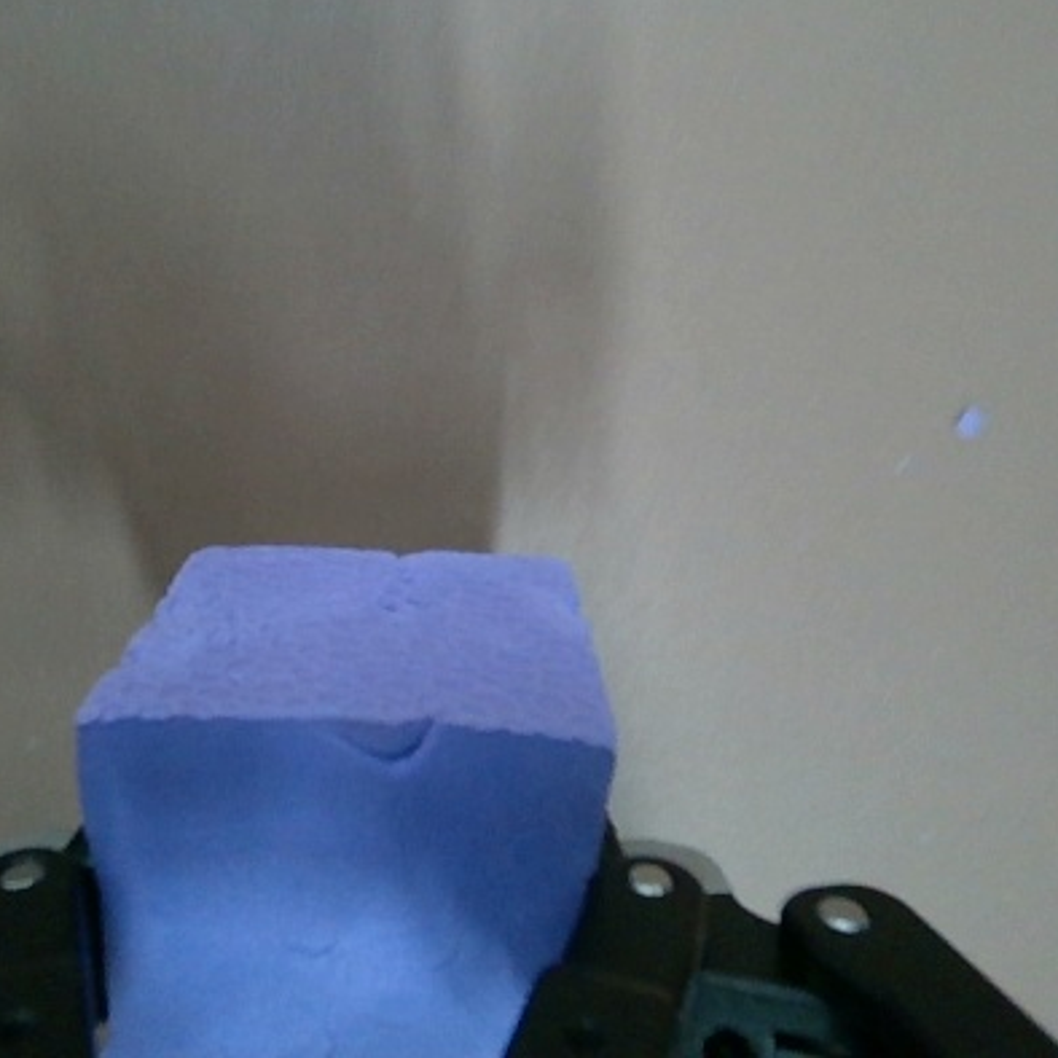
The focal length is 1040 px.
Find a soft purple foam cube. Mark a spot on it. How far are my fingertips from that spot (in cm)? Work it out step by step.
Where the fingertips would meet: at (364, 818), depth ≈ 16.4 cm
Soft purple foam cube: at (347, 750), depth ≈ 11.2 cm
Forward = object depth − fingertip depth = 11.2 − 16.4 = -5.2 cm
Right of the fingertips ≈ 0.1 cm
Down from the fingertips ≈ -2.7 cm
Total distance = √(forward² + right² + down²) = √((-5.2)² + 0.1² + (-2.7)²) = 5.9 cm
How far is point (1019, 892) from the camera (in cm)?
23.3
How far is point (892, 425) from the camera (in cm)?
20.2
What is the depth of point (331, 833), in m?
0.114
